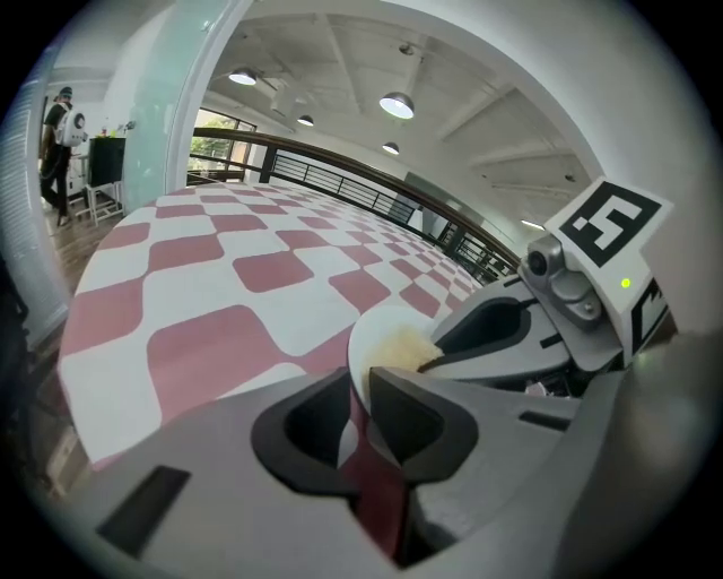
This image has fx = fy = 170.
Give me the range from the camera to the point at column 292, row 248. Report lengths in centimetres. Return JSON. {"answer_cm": 23.5}
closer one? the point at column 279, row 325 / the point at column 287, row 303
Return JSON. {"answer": "point at column 279, row 325"}
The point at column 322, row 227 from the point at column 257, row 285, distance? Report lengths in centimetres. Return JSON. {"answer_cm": 24.0}
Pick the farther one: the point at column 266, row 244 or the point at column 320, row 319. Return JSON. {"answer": "point at column 266, row 244"}
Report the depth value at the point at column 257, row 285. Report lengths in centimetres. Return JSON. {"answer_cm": 15.2}
